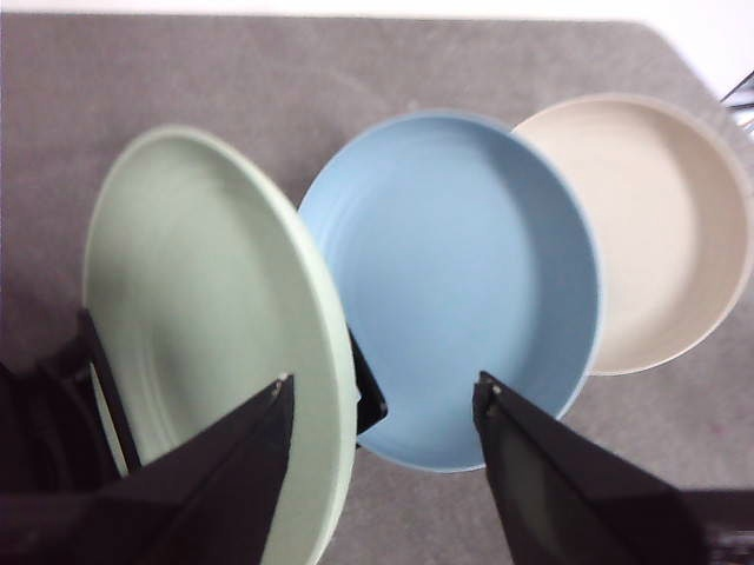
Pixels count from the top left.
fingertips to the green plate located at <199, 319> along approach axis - 11.6 cm.
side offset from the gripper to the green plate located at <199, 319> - 8.8 cm left.
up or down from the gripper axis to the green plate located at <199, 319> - Down.
